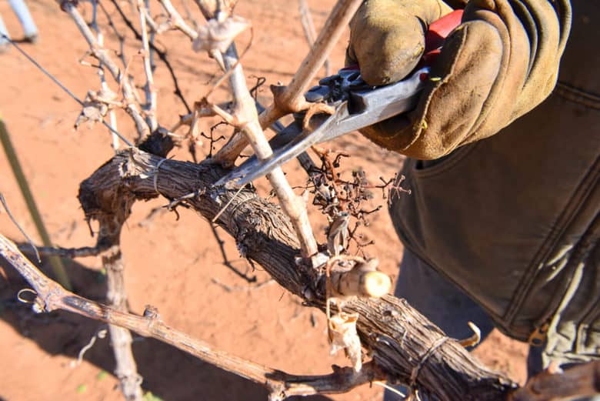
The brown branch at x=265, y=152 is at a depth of 333 millimetres.
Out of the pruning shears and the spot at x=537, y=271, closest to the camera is the pruning shears.
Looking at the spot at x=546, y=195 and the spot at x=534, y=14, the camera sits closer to the spot at x=534, y=14.
